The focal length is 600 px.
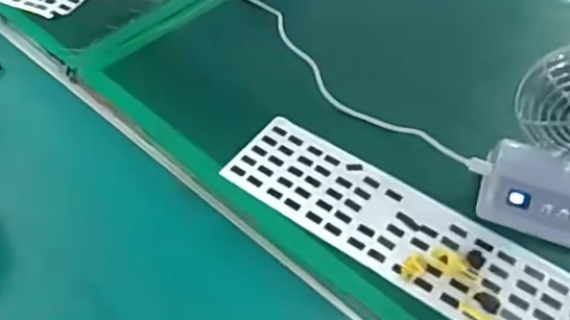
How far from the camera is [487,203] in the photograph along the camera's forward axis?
20.29 inches

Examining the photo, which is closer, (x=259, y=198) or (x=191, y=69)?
(x=259, y=198)

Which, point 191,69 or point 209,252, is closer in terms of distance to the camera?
point 209,252

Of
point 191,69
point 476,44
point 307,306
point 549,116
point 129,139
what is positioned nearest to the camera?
point 549,116

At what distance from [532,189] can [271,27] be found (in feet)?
0.982

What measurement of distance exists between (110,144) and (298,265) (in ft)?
0.700

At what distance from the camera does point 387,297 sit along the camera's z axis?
471 mm

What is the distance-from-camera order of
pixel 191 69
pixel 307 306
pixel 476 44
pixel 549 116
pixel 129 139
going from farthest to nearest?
1. pixel 476 44
2. pixel 191 69
3. pixel 129 139
4. pixel 307 306
5. pixel 549 116

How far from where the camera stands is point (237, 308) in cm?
47.7

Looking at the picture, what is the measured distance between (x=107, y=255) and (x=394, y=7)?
0.472 metres

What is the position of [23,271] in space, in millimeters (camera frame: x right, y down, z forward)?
(-212, 90, 478)

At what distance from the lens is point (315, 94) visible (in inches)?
23.88

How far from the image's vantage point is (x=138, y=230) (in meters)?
0.510

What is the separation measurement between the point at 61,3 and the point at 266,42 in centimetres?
24.7

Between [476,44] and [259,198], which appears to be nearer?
[259,198]

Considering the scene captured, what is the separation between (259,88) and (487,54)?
0.985 ft

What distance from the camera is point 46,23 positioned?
0.643 meters

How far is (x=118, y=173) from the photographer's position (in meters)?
0.542

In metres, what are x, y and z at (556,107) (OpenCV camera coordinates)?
(0.181, -0.036, 0.420)

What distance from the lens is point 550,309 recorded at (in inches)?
18.50

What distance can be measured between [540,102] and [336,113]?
0.216m

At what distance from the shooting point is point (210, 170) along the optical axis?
1.780 ft

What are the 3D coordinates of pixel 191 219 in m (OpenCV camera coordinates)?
(-0.081, 0.050, 0.514)
